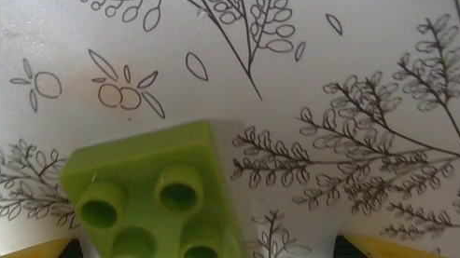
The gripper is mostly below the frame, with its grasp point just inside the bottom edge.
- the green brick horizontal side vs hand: Left
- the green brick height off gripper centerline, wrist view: 1.4 cm up
